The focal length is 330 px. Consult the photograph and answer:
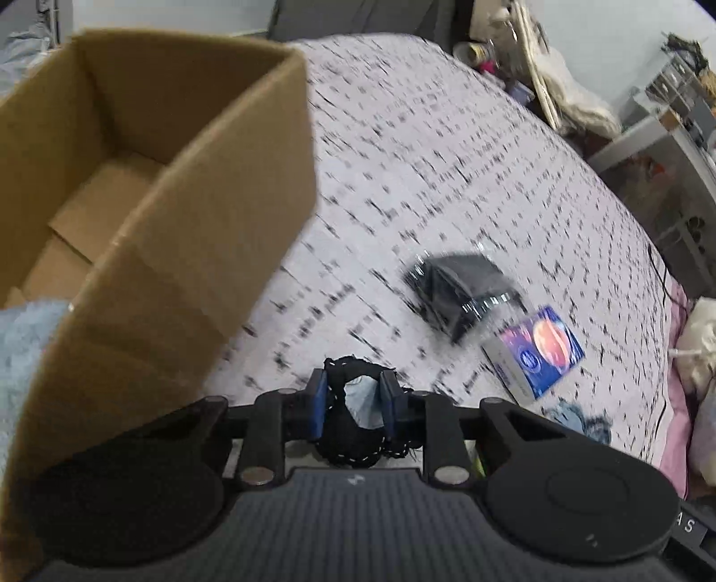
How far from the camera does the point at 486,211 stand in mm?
272

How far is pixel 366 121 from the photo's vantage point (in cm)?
28.5

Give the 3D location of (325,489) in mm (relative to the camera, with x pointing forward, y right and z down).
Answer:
(56, -6, 37)

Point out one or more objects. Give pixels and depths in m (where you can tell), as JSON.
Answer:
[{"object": "black stitched plush", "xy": [354, 430], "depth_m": 0.128}, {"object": "white bedspread", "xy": [425, 179], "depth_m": 0.265}, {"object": "open cardboard box", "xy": [179, 215]}, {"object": "light blue furry toy", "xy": [23, 349]}]

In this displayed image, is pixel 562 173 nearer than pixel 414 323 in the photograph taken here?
No

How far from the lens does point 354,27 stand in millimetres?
940

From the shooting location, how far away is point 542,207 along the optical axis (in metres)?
0.314

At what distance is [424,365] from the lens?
192 millimetres

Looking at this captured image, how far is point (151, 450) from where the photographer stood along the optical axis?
5.9cm

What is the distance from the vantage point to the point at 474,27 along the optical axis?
526 mm

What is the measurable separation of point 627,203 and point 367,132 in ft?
2.717

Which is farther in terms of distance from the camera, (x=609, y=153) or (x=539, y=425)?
(x=609, y=153)

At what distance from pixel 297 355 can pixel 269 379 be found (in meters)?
0.021

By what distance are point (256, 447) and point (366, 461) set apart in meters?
0.076

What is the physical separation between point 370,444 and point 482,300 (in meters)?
0.102

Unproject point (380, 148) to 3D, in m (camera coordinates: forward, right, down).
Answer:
(0.270, 0.023, -0.131)

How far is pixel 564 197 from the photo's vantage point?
354mm
